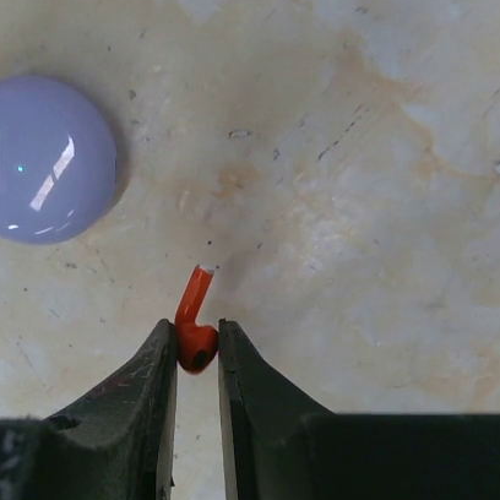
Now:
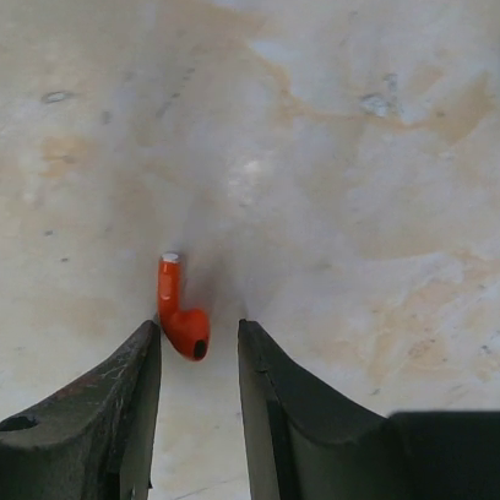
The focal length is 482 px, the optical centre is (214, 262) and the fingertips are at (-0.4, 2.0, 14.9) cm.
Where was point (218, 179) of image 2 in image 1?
[359, 216]
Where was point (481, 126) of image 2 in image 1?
out of view
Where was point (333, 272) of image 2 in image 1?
[446, 312]
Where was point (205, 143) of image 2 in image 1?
[352, 185]
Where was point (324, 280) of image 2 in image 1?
[436, 318]
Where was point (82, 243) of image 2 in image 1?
[235, 255]
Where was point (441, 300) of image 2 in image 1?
out of view
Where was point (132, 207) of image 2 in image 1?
[282, 231]
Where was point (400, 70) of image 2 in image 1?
out of view
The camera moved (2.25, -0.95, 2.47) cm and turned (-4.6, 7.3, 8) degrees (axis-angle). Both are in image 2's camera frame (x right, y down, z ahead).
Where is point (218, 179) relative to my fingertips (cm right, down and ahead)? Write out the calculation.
Same point in image 1: (359, 216)
Lens distortion: small
Corrected for the turn = (359, 216) rotated by (4.6, -7.3, -8) degrees = (285, 163)
Disparity in x = 285 - 218 = 67 px
Pixels from centre = 285 - 214 = 71 px
Depth = (focal length * move right - pixels from centre * move ahead) / disparity = (482 * 2.25 - 71 * 2.47) / 67 = (1084.5 - 175.37) / 67 = 909.13 / 67 = 13.6 cm
Right of the camera = (x - centre x) * depth / focal length = (218 - 214) * 13.6 / 482 = 0.1 cm
Down from the camera = (y - centre y) * depth / focal length = (179 - 262) * 13.6 / 482 = -2.3 cm
Offset = (right, down, depth) - fingertips = (0.1, -2.3, 13.6) - (-0.4, 2.0, 14.9) = (0.5, -4.3, -1.3) cm
Between the fingers? no
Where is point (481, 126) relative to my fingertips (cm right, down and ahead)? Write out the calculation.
Same point in image 1: out of view, so can't triangulate
Depth ~ 14.0 cm
Right of the camera = (x - centre x) * depth / focal length = (481 - 214) * 14.0 / 482 = 7.8 cm
Down from the camera = (y - centre y) * depth / focal length = (126 - 262) * 14.0 / 482 = -4.0 cm
Offset = (right, down, depth) - fingertips = (7.8, -4.0, 14.0) - (-0.4, 2.0, 14.9) = (8.2, -6.0, -0.9) cm
Between the fingers? no
